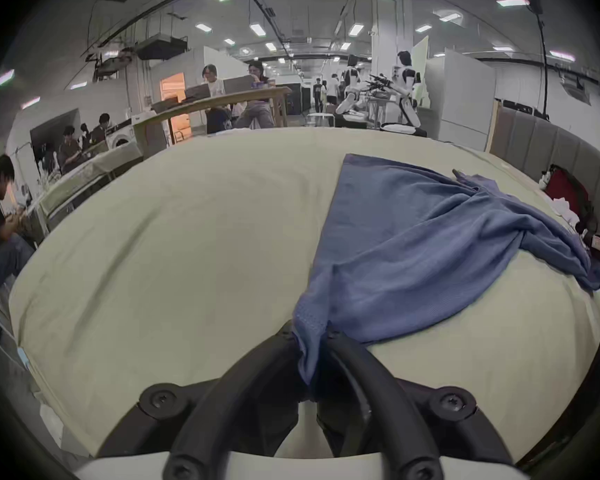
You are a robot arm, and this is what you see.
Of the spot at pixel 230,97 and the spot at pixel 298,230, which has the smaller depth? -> The spot at pixel 298,230
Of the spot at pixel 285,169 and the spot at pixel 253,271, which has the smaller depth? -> The spot at pixel 253,271
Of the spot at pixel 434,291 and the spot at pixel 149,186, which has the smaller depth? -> The spot at pixel 434,291
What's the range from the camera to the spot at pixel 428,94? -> Roughly 2308 mm
